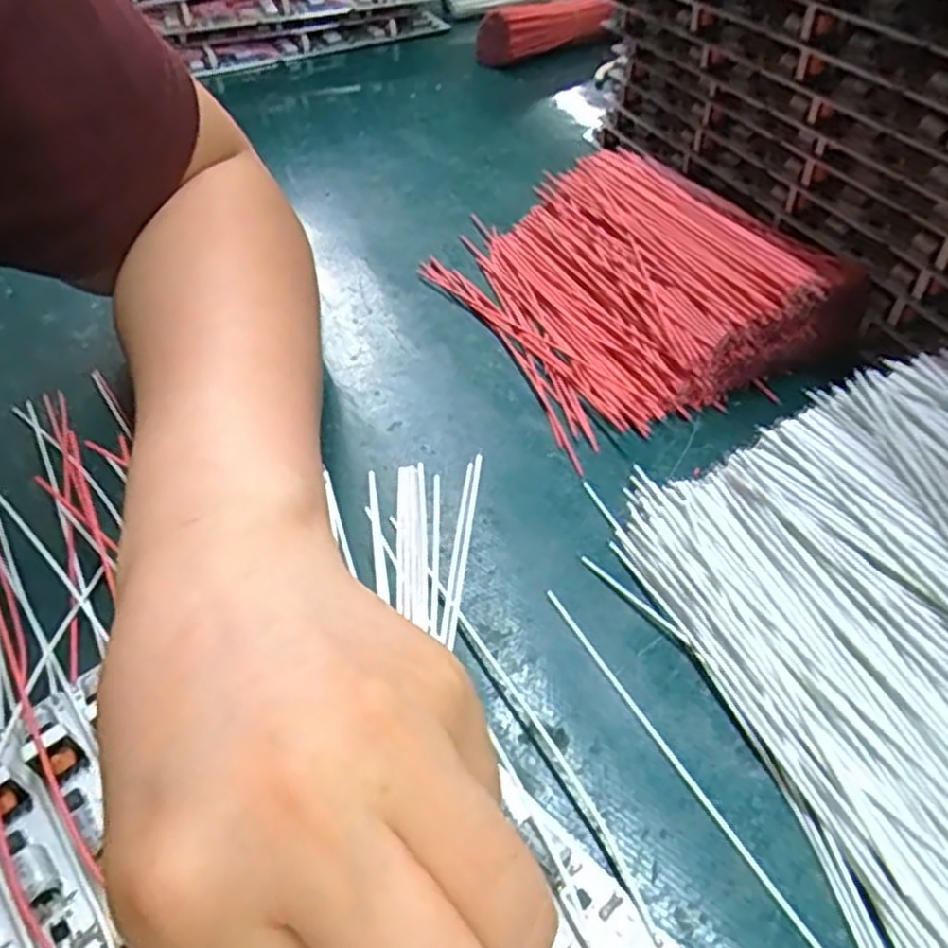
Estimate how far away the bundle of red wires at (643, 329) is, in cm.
33.6
